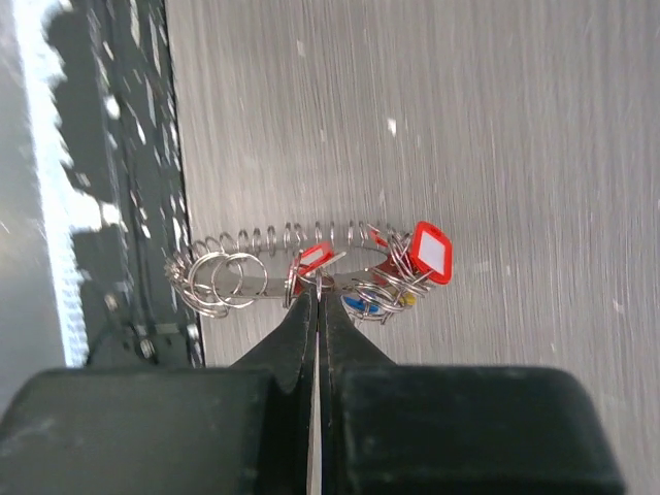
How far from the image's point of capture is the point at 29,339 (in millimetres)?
373

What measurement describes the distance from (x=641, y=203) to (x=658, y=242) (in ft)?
0.13

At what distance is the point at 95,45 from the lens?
1.160 ft

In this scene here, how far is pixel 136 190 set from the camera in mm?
365

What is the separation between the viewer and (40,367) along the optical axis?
1.233 feet

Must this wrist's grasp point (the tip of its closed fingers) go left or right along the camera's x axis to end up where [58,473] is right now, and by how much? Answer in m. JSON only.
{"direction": "left", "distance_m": 0.017}

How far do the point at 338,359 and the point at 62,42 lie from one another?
0.41 metres

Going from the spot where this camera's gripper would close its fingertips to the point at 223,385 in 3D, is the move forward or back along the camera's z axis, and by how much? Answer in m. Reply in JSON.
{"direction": "back", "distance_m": 0.116}

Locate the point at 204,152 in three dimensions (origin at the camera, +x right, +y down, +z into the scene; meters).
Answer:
(-0.108, -0.090, 0.364)

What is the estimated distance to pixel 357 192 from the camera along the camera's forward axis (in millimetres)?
370

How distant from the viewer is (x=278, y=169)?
0.37 meters

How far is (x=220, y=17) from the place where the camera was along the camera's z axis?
35.5 cm

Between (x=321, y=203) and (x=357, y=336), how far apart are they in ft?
0.92

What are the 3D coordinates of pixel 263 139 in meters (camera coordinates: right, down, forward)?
(-0.055, -0.101, 0.364)

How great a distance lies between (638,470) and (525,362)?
6.30 inches

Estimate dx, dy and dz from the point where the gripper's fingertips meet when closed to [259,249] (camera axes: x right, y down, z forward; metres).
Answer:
(-0.056, -0.021, 0.216)

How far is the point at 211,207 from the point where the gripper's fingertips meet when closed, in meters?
0.25

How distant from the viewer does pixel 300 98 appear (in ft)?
1.19

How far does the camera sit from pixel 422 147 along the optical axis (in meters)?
0.37

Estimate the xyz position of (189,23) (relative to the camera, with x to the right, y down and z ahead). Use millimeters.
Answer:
(-120, -203, 355)

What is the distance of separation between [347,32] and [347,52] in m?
0.02

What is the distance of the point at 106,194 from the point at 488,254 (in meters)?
0.35
